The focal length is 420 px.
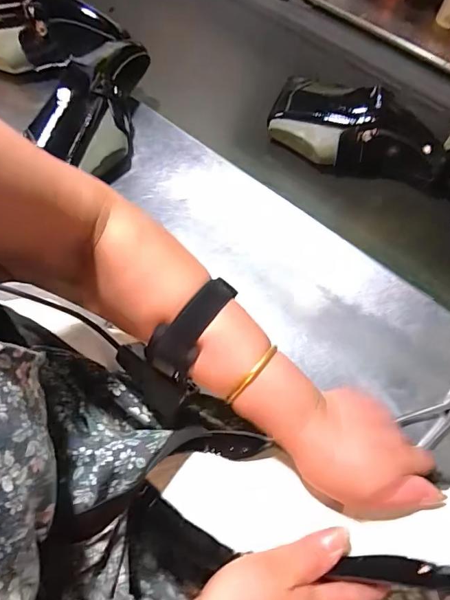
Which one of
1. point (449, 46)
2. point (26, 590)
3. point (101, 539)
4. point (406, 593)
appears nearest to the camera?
point (26, 590)

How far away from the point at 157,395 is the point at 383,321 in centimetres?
30.8

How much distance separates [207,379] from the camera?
0.990 feet

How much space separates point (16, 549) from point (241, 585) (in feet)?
0.436

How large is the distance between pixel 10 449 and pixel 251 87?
1.192m

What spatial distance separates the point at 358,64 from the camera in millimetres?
868

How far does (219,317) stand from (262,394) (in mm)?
63

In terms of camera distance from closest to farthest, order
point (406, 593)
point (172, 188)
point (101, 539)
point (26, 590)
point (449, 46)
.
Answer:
point (26, 590)
point (101, 539)
point (406, 593)
point (172, 188)
point (449, 46)

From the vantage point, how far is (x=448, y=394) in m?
0.466

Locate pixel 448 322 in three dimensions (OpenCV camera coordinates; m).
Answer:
(0.279, 0.028, 0.507)

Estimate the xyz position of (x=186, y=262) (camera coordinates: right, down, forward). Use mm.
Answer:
(-28, -28, 319)

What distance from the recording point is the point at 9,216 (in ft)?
0.763

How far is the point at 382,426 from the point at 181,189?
0.428m

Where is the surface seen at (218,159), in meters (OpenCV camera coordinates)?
(-0.009, -0.205, 0.614)

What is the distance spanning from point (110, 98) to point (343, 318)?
430 millimetres

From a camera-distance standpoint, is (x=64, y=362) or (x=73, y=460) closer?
(x=73, y=460)

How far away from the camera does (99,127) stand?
577mm

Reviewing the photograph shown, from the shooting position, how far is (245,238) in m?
0.571

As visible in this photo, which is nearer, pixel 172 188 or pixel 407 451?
pixel 407 451

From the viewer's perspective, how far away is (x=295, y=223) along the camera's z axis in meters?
0.565

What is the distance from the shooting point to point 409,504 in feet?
0.951

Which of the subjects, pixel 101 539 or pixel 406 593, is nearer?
pixel 101 539

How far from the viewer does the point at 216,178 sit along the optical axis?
1.971 feet
